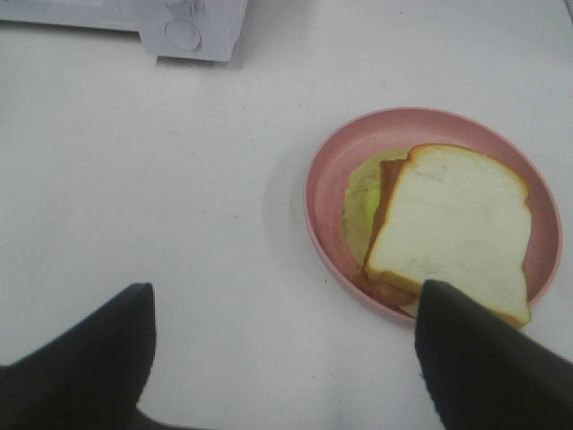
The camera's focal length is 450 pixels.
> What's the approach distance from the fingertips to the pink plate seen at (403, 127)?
Counting only the direction the gripper points, the pink plate seen at (403, 127) is ahead of the jaw tips by 32.2 centimeters.
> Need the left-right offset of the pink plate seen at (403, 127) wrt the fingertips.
The left-right offset of the pink plate seen at (403, 127) with respect to the end effector is 11.9 centimeters right.
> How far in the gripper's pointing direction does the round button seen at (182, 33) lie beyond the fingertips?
The approach-axis offset between the TCP and the round button seen at (182, 33) is 38.2 centimeters.
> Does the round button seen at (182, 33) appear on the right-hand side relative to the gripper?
No.
